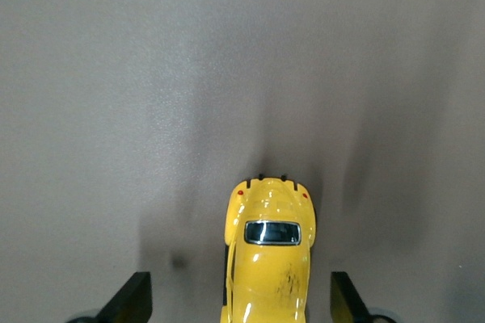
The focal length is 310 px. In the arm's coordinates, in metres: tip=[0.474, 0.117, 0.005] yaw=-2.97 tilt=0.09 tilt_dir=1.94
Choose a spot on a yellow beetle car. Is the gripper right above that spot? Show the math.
Yellow beetle car: at (270, 227)
Going straight down, the gripper lands at: (241, 278)
Gap right in the image ≈ 0.016 m
Gap up in the image ≈ 0.033 m
Image right, in the arm's axes = (cos(yaw), sin(yaw)) = (cos(-2.97), sin(-2.97)) = (-0.985, -0.171)
Image up, in the arm's axes = (-sin(yaw), cos(yaw)) = (0.171, -0.985)
Move = gap right × image right + gap up × image up = 0.016 × (-0.985, -0.171) + 0.033 × (0.171, -0.985) = (-0.010, -0.035) m
Goal = tip + move = (0.474, 0.117) + (-0.010, -0.035) = (0.464, 0.082) m
Distance to move = √((-0.010)² + (-0.035)²) = 0.036 m
Lined up (within 0.02 m)? 0.036 ≥ 0.02, so no
